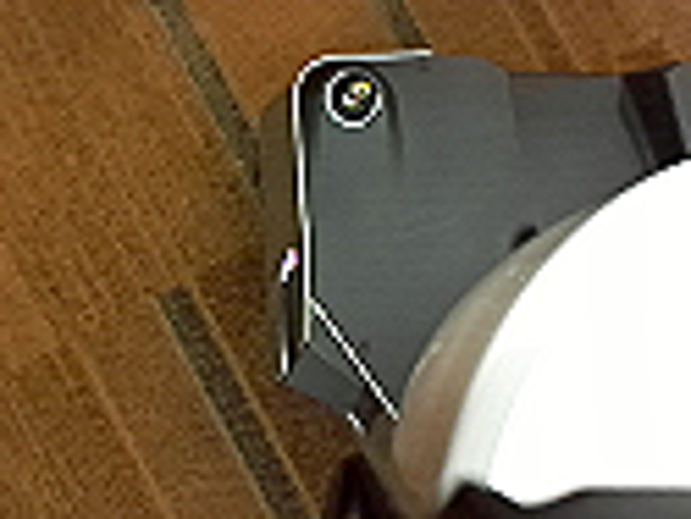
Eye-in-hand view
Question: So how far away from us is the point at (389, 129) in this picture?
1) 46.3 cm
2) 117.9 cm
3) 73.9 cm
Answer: 1

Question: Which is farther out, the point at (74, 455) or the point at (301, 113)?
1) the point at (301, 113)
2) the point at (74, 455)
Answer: 2

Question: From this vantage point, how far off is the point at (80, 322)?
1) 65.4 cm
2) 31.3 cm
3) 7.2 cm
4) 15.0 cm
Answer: 1

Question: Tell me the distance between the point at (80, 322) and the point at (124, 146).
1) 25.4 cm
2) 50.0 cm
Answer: 1

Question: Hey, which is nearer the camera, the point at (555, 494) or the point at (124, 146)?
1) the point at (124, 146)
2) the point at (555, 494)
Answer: 2

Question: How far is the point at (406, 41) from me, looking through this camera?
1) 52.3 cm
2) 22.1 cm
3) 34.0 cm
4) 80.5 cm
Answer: 4

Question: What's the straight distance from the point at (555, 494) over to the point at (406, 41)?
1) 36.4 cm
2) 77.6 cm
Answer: 2

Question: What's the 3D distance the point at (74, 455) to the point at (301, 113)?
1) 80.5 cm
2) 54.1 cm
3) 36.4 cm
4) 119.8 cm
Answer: 2

